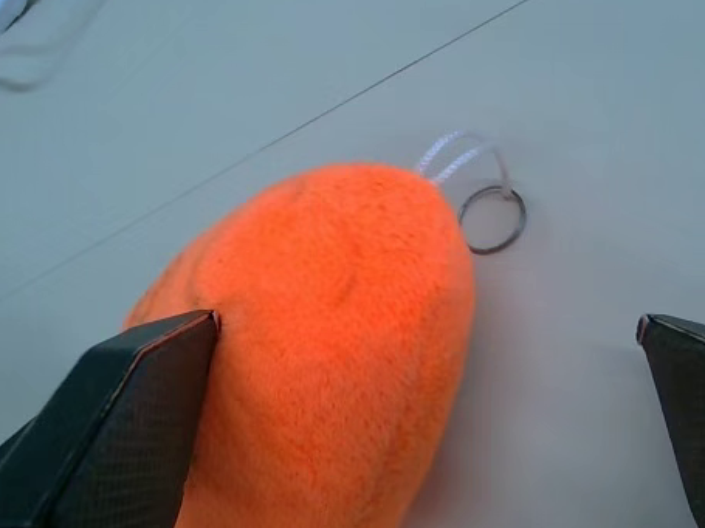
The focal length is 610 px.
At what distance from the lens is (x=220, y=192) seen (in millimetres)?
207

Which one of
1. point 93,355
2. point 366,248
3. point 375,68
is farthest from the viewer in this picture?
point 375,68

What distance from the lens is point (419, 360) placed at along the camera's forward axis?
3.63 inches

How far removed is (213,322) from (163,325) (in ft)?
0.041

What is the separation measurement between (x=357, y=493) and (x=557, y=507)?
38mm

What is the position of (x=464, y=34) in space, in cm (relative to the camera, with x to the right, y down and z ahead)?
(3.3, -6.8, 18.0)

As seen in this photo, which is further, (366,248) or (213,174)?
(213,174)

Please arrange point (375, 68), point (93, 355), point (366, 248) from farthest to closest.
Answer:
point (375, 68) > point (366, 248) > point (93, 355)

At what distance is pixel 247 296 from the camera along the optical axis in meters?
0.100

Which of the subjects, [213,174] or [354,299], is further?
[213,174]

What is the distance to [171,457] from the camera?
81 mm

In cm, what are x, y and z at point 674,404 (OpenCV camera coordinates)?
(4.7, 2.1, 8.7)

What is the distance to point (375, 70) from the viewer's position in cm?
19.2

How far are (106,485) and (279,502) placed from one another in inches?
1.18

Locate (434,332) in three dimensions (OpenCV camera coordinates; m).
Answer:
(0.013, 0.011, 0.094)

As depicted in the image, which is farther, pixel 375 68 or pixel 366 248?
pixel 375 68

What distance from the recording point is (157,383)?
77 millimetres

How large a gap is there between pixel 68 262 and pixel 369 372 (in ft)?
0.635

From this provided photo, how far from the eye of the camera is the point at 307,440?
0.287 ft

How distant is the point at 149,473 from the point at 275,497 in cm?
2.1

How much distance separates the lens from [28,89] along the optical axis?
1.184 ft

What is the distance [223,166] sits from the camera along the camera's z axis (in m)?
0.213

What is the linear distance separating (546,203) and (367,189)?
0.046 m
